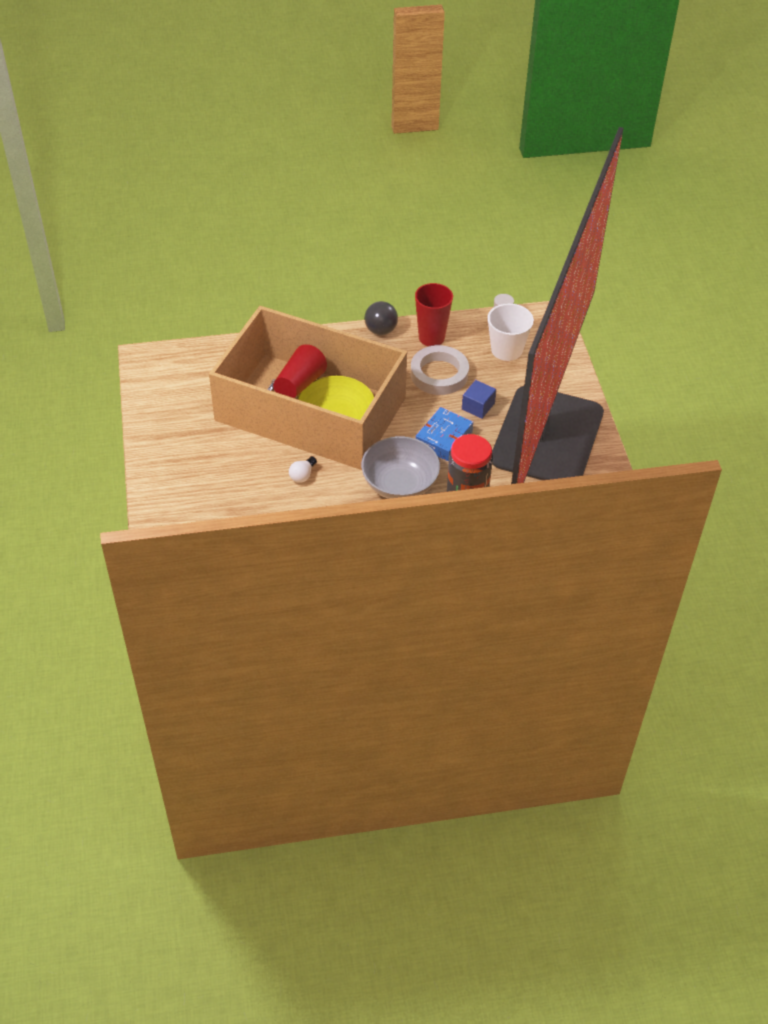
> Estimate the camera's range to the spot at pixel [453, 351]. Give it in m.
about 2.55m
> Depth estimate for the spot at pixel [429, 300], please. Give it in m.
about 2.57m
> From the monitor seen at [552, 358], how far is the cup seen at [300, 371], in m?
about 0.50m
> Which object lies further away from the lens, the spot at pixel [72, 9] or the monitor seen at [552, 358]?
the spot at pixel [72, 9]
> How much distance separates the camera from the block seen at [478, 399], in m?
about 2.44m
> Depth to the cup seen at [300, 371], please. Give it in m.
about 2.41m
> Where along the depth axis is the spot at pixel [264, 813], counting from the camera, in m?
about 2.59m
